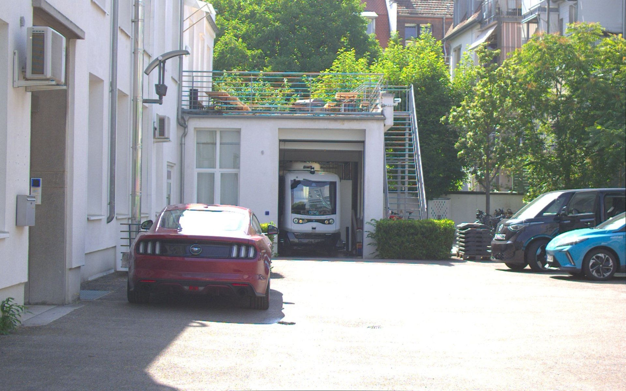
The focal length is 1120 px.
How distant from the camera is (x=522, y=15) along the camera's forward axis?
57626mm

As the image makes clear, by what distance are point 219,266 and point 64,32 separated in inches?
136

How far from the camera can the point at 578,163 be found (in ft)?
124

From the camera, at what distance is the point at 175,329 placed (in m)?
12.4

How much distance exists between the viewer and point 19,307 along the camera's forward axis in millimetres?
11461

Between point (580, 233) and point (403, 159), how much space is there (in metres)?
14.5

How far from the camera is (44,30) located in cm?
1124

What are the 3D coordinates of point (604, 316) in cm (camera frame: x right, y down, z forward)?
(400, 169, 1522)

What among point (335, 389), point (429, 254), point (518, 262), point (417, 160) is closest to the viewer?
point (335, 389)

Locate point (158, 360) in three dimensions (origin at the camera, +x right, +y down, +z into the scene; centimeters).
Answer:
(-136, 150, 998)

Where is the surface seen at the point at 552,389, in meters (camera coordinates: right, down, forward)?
(2.01, 1.63, 9.30)

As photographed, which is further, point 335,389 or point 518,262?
point 518,262

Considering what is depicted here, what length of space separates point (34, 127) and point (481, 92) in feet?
109

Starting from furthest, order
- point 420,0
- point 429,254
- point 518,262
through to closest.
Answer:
point 420,0 > point 429,254 > point 518,262

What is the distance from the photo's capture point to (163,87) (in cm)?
2538

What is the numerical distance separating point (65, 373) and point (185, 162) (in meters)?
21.7

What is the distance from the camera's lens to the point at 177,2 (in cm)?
2841

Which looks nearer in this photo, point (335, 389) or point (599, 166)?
point (335, 389)

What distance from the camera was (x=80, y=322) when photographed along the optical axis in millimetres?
12583

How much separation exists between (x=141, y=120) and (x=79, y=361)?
1341 cm

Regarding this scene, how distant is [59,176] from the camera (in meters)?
14.3

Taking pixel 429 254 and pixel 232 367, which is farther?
pixel 429 254

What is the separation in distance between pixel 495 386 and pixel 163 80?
17.4m
